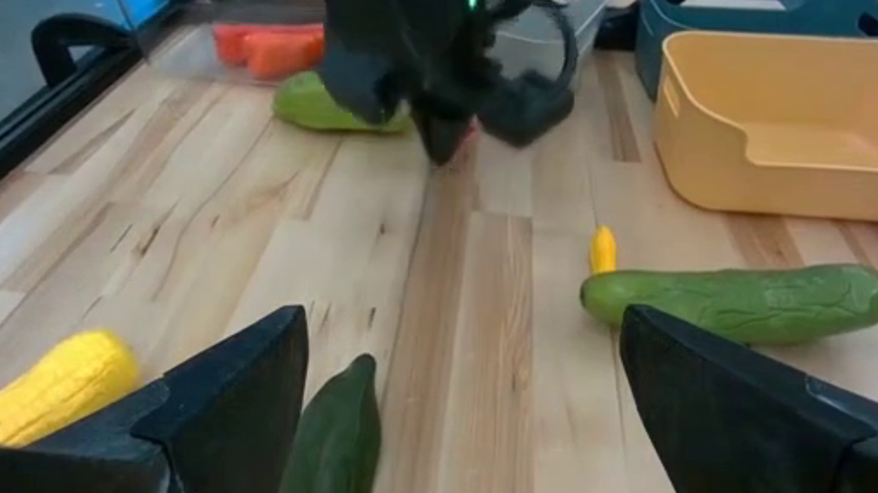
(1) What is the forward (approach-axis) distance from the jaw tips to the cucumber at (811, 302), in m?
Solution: Looks like 0.167 meters.
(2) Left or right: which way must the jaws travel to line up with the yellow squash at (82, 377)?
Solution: Left, no doubt.
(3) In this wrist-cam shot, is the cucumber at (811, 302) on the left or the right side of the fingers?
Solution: Should be right.
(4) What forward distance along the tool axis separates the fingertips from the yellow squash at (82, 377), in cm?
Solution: I'd say 12.3 centimeters.
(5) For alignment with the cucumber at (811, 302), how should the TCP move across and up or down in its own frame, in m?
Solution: Go 0.198 meters right and 0.077 meters down.
